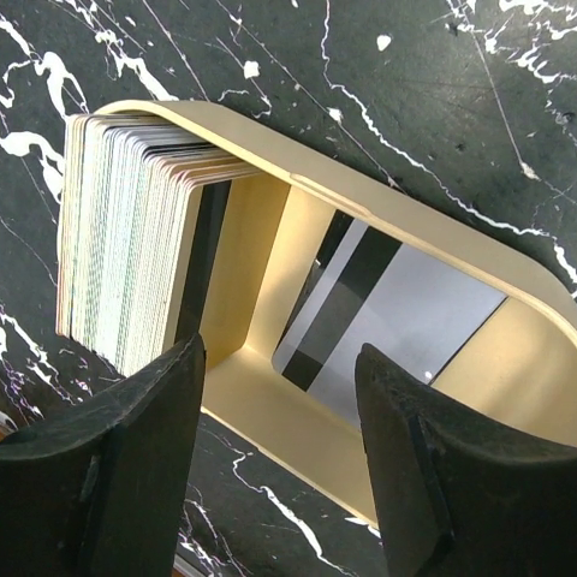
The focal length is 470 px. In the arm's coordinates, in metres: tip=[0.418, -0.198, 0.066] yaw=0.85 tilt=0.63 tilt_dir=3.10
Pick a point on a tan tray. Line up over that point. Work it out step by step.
Tan tray: pixel (528, 372)
Where the gripper would land: (330, 296)
Offset right in the image ≈ 0.076 m
Offset up in the image ≈ -0.015 m
Image right, in the arm's axes = (cos(yaw), sin(yaw)) = (cos(0.85), sin(0.85)) = (0.660, 0.751)
Image up, in the arm's axes = (-sin(yaw), cos(yaw)) = (-0.751, 0.660)
Move = offset right × image right + offset up × image up = 0.076 × (0.660, 0.751) + (-0.015) × (-0.751, 0.660) = (0.061, 0.047) m
Target = tip + move = (0.418, -0.198) + (0.061, 0.047) = (0.479, -0.151) m
Length of the move = √(0.061² + 0.047²) = 0.077 m
Lined up already (within 0.02 m)? 0.077 ≥ 0.02, so no
